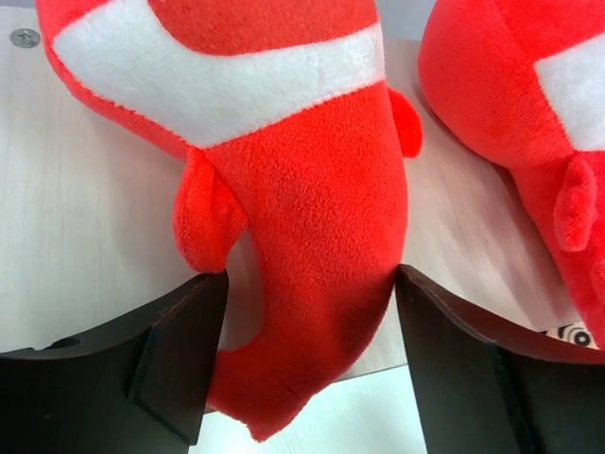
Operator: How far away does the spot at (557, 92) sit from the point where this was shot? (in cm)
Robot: 14.5 centimetres
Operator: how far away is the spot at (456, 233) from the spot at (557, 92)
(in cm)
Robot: 8.0 centimetres
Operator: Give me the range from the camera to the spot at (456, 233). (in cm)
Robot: 19.9 centimetres
